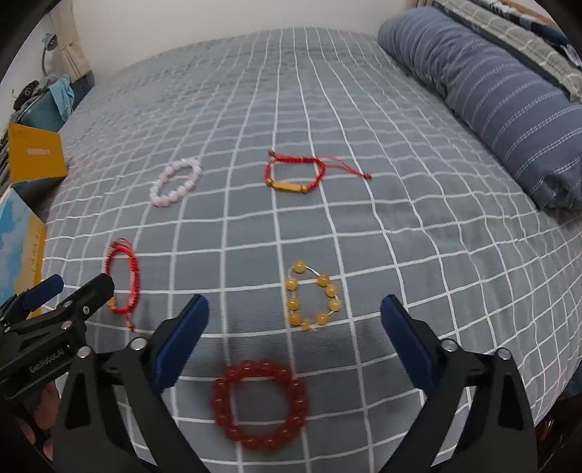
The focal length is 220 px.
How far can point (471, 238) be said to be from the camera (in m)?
0.197

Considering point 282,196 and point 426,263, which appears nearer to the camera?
point 426,263

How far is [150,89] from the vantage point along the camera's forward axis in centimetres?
50.6

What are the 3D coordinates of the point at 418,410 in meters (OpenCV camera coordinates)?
(0.098, 0.139, 0.119)

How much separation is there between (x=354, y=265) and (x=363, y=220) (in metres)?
0.050

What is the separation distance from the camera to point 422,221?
0.209 m

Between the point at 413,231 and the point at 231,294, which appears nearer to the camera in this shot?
the point at 231,294

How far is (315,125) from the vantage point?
307mm

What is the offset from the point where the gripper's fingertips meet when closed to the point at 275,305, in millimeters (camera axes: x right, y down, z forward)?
(-18, 17, 39)

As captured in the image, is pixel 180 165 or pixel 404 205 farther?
pixel 180 165

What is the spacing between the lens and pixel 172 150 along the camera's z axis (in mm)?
285

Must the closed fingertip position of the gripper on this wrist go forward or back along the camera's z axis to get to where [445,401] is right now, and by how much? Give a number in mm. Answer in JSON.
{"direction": "back", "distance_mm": 89}

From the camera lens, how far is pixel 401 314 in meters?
0.091

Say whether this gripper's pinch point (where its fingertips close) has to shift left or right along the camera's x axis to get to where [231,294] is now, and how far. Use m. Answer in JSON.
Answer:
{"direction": "left", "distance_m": 0.054}

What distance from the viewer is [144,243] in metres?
0.192

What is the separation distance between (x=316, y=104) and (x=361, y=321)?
364mm

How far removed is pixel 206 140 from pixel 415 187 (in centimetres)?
29.3

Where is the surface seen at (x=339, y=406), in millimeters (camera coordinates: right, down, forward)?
(31, 125, 128)

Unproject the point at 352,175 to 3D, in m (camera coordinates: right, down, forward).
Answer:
(0.062, -0.069, 0.239)

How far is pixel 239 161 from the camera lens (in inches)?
10.15

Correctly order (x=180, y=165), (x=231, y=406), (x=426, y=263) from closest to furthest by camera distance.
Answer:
(x=231, y=406)
(x=426, y=263)
(x=180, y=165)

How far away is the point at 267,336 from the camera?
0.515 feet

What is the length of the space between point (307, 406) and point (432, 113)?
0.542 meters

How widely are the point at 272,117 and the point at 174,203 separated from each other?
21.3 centimetres

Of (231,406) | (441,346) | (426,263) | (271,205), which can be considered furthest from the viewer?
(271,205)

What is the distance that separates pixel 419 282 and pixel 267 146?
23.7 centimetres

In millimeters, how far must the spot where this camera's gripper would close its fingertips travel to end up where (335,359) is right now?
64
